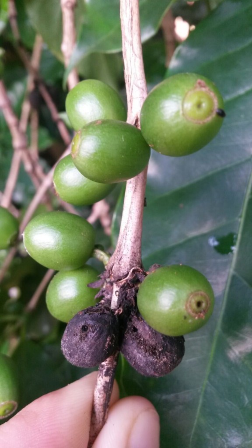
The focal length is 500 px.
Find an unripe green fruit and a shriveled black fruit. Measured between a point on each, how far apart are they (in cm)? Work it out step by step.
Unripe green fruit: at (181, 114), depth ≈ 9.3 cm
Shriveled black fruit: at (150, 348), depth ≈ 10.6 cm
Offset across the image ≈ 4.7 cm
Depth offset = 10.6 − 9.3 = 1.3 cm
Distance = √(offset across the image² + depth offset²) = √(4.7² + 1.3²) = 4.9 cm
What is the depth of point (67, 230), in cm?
11.5
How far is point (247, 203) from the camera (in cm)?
13.6
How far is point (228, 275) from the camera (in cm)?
13.3
